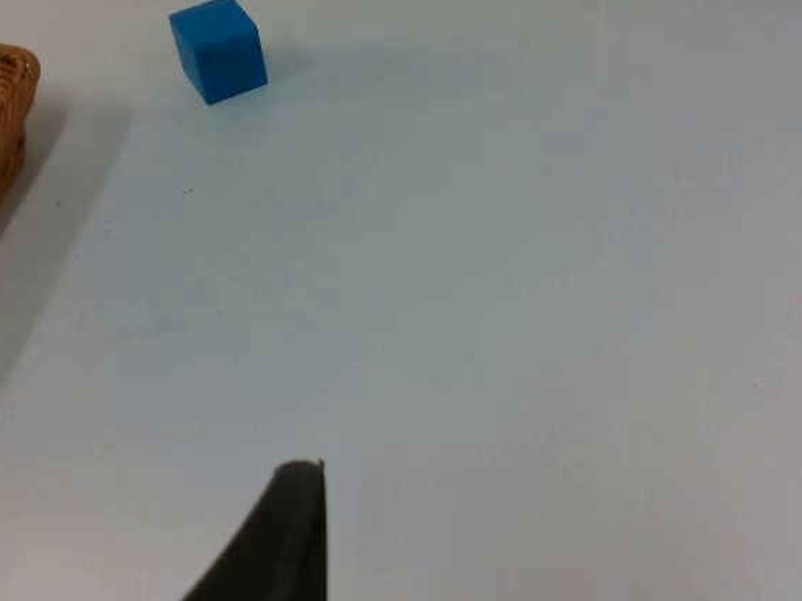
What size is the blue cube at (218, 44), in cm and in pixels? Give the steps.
True size ≈ 6.7 cm
Endpoints: (204, 3), (236, 93)
Apparent size = √((236 - 204)² + (93 - 3)²) = 96 px
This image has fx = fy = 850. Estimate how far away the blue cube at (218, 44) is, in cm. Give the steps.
Distance from the camera = focal length × true size / apparent size = 850 × 6.7 / 96 = 59.3 cm
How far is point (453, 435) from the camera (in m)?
0.436
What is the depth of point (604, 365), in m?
0.457
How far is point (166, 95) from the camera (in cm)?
63.2
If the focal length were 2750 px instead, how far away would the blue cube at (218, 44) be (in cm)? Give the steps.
Distance from the camera = focal length × true size / apparent size = 2750 × 6.7 / 96 = 191.9 cm
